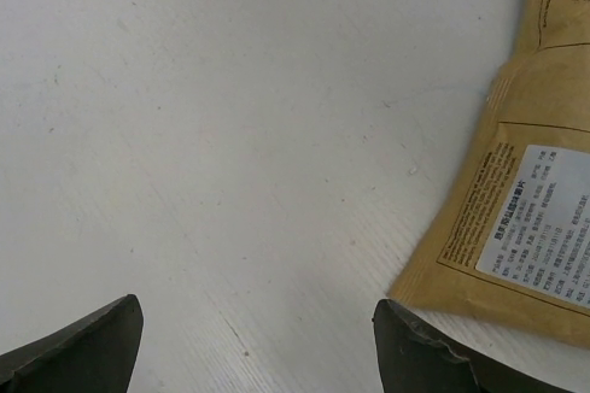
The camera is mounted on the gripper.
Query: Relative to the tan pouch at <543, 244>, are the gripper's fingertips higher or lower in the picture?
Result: lower
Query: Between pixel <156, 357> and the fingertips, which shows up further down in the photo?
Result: pixel <156, 357>
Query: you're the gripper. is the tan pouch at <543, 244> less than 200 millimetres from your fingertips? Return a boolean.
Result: true
